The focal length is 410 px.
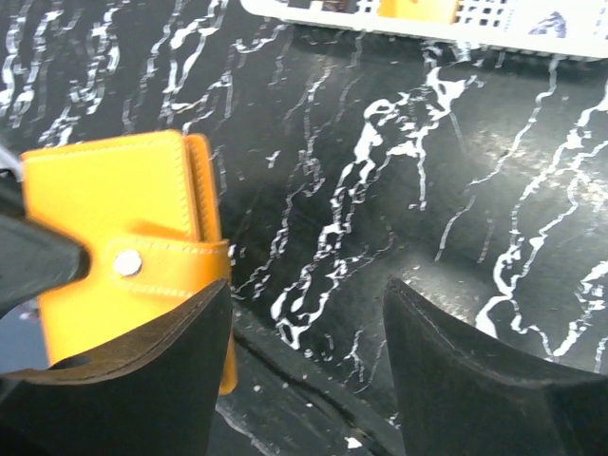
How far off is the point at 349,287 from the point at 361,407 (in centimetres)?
9.9

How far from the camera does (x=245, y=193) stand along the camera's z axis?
37.4 centimetres

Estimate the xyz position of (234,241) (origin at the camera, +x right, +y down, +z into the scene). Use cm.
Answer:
(-6.4, 1.3, 38.1)

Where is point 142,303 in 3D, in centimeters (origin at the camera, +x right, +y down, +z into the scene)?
(-6.2, 2.9, 15.8)

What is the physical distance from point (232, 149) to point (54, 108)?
0.257m

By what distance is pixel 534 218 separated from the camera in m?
0.276

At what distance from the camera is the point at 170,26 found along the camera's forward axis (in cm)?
40.5

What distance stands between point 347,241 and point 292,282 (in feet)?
0.204

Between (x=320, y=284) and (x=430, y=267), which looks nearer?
(x=430, y=267)

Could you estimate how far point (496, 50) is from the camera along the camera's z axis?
283mm

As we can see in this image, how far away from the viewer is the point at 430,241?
12.03 inches

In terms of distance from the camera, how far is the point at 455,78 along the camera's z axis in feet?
0.968

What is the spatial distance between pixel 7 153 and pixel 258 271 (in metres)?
0.394

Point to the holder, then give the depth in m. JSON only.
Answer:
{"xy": [123, 237], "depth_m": 0.156}

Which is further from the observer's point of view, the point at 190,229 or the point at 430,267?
the point at 430,267

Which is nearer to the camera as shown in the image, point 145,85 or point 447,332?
point 447,332

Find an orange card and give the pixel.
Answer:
[416, 7]

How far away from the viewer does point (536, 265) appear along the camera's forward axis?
276 mm

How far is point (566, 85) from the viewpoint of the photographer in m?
0.266
